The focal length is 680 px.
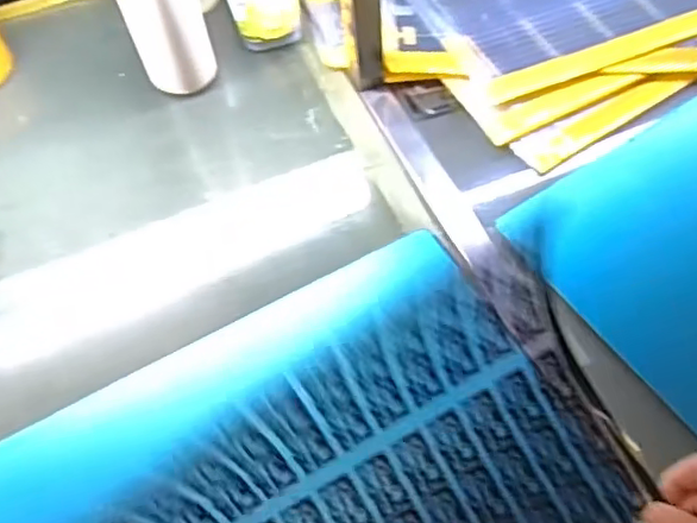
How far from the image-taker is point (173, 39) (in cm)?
65.7

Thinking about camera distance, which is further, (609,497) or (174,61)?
(174,61)

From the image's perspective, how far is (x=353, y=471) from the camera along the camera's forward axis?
43.9 cm

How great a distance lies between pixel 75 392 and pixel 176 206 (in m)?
0.190

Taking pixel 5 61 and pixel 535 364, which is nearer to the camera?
pixel 535 364

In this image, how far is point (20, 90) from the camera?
2.452 ft

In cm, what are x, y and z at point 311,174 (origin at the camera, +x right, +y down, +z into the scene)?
(-3.3, -8.4, 66.7)

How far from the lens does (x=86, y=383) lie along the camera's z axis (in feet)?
1.877

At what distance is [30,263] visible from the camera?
2.051 ft

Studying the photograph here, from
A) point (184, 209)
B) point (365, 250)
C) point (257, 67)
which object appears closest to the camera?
point (365, 250)

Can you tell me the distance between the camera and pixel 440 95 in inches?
27.34

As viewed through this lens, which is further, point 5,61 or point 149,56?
point 5,61

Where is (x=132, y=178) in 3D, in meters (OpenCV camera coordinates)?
(-0.197, -0.077, 0.667)

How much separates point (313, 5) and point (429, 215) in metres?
0.324

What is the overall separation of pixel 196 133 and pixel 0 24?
23.5cm

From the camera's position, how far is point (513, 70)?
692mm

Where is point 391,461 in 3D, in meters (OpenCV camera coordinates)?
(0.030, 0.133, 0.445)

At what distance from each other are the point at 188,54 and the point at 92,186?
0.503ft

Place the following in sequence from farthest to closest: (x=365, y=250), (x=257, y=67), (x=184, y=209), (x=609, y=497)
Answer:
1. (x=257, y=67)
2. (x=184, y=209)
3. (x=365, y=250)
4. (x=609, y=497)

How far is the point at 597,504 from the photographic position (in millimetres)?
435

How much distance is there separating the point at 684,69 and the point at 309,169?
405 mm

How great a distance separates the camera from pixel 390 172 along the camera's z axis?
655 millimetres

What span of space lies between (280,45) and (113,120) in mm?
185
